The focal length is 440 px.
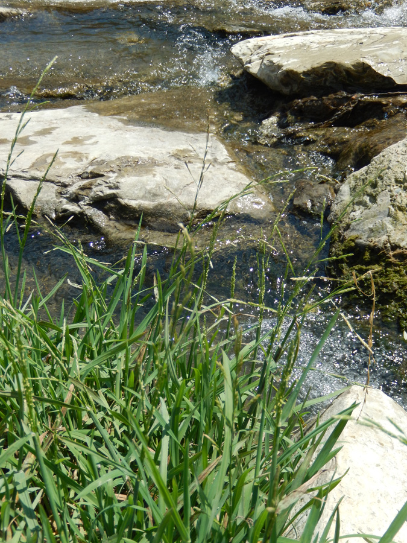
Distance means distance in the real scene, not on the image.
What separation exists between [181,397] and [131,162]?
11.4 feet

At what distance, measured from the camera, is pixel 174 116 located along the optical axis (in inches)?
243

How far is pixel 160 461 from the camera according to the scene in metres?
1.53

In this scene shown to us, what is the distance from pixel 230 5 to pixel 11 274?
9.17 m

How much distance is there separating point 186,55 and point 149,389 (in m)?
7.56

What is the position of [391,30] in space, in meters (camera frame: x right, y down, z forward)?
(2.77, -3.55, 6.47)

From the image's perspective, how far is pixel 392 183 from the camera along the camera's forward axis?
3.79 m

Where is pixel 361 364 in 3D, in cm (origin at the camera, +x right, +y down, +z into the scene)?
(118, 69, 327)

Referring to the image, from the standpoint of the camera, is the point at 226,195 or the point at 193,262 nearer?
the point at 193,262

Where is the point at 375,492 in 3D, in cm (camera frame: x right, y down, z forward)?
(65, 83, 166)

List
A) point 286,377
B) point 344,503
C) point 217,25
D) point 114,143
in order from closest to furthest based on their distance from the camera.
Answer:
point 286,377 → point 344,503 → point 114,143 → point 217,25

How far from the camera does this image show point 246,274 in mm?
3916

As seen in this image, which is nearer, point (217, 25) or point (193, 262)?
point (193, 262)

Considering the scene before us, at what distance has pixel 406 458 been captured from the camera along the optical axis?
71.5 inches

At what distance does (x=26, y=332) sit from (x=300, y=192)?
137 inches

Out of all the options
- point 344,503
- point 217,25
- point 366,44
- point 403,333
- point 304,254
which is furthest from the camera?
point 217,25

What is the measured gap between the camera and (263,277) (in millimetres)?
1473

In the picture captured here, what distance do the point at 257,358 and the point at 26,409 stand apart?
224cm

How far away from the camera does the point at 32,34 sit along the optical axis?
8680 mm

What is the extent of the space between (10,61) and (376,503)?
855 centimetres

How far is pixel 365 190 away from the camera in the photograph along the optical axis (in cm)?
394

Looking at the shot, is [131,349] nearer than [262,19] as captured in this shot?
Yes

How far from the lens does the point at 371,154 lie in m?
4.83
